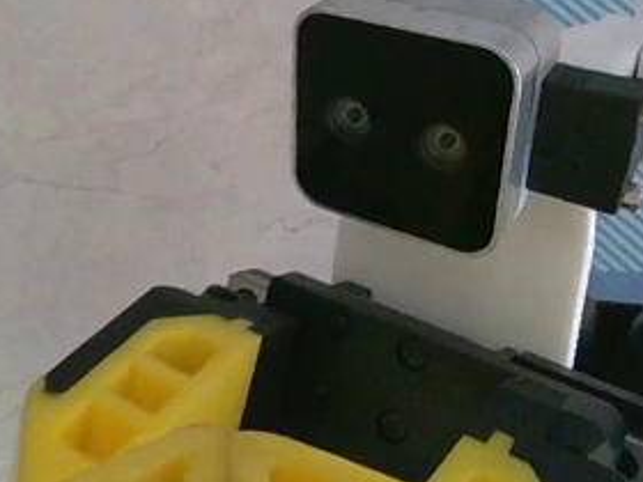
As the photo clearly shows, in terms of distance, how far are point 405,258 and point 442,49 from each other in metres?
0.051

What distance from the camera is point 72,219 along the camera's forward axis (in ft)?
1.251

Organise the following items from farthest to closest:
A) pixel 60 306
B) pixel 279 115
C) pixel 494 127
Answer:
pixel 279 115 > pixel 60 306 > pixel 494 127

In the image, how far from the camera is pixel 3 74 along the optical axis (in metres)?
0.342

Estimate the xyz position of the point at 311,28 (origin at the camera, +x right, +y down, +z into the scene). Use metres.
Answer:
(-0.002, -0.037, 0.156)

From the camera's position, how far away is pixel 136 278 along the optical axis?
42.3 cm

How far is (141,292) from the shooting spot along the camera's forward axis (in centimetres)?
42.5

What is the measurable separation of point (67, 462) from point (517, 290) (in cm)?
8.9

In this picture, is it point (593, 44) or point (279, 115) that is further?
point (279, 115)

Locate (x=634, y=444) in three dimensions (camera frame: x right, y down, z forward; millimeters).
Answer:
(54, 35, 169)

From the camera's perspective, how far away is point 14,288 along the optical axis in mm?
352

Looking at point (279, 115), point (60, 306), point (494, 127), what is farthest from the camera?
point (279, 115)

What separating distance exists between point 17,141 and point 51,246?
0.157ft

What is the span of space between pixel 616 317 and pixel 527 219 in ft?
0.333

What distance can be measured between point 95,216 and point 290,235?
0.582 ft

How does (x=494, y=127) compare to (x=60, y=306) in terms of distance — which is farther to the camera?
(x=60, y=306)

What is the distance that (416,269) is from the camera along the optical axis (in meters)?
0.184

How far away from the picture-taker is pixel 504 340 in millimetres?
183

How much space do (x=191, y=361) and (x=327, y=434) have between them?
35 mm

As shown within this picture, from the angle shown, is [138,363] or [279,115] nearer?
[138,363]

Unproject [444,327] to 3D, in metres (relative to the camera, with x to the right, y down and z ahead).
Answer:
(0.024, 0.017, 0.186)

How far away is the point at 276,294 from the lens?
0.183 meters

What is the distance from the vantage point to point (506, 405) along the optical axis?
15.5cm
